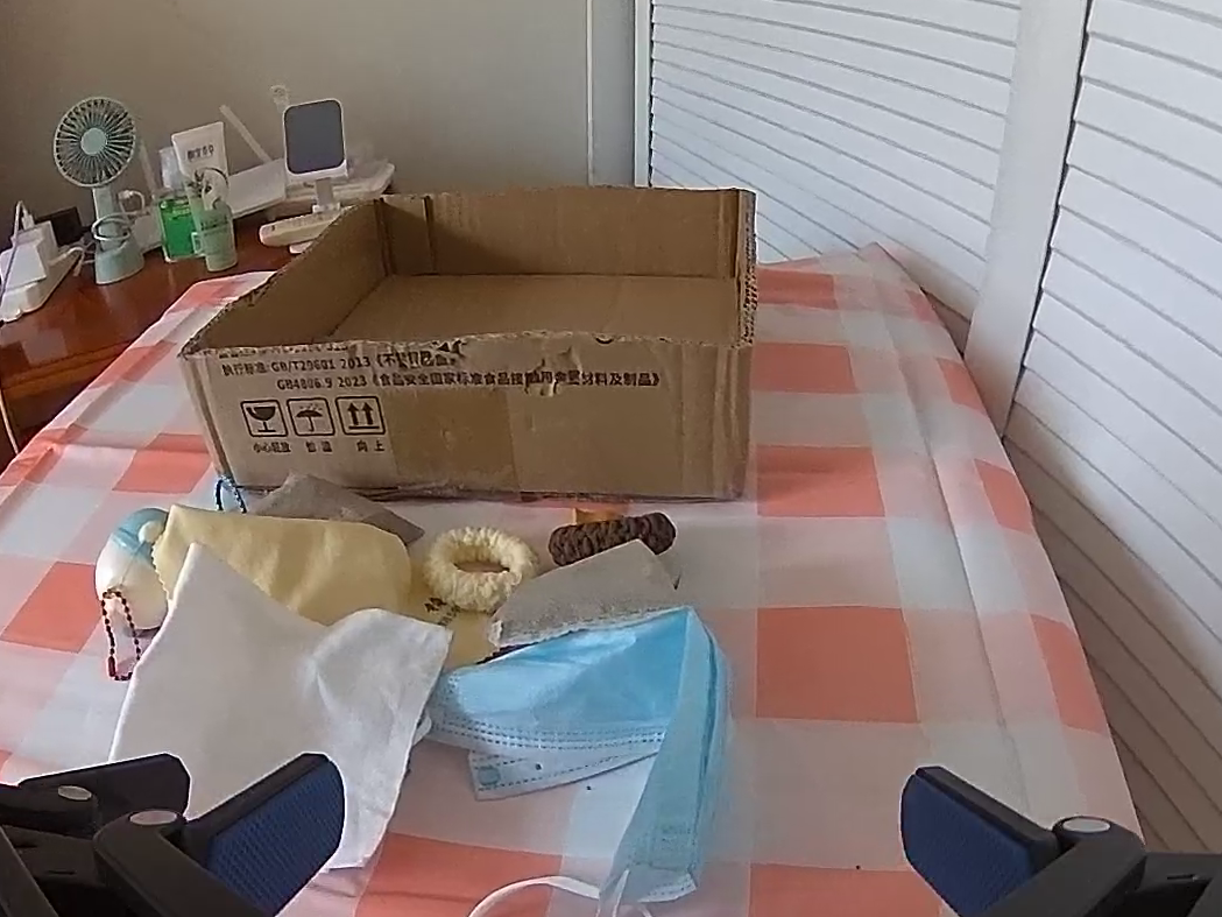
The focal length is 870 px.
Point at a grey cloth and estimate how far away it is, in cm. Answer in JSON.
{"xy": [619, 585], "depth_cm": 27.4}
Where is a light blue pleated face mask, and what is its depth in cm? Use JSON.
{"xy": [573, 706], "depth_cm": 26.3}
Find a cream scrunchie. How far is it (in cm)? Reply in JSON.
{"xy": [470, 543], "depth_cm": 34.3}
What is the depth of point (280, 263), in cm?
79.7
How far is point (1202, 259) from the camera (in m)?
0.319
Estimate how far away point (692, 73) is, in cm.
88.1
